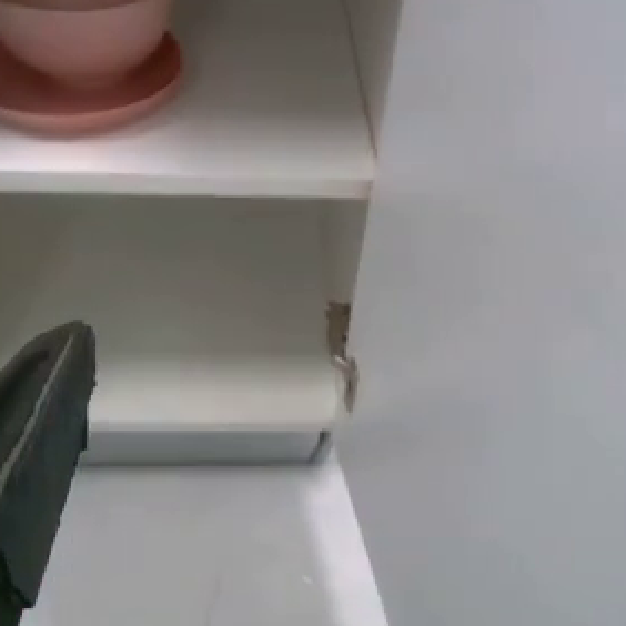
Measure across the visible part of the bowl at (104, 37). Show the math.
Actual size: about 11.2 cm
Opposite edges: (2, 41), (162, 35)
Size in pixels = sqrt((162 - 2)^2 + (41 - 35)^2) = 160 px
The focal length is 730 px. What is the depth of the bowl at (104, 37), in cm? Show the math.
Distance from the camera = focal length * actual size / size in pixels = 730 * 11.2 / 160 = 51.1 cm
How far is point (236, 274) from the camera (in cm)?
82.0
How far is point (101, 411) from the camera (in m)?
0.702
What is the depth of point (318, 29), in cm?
64.9
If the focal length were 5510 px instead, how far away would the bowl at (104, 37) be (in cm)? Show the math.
Distance from the camera = focal length * actual size / size in pixels = 5510 * 11.2 / 160 = 385.7 cm
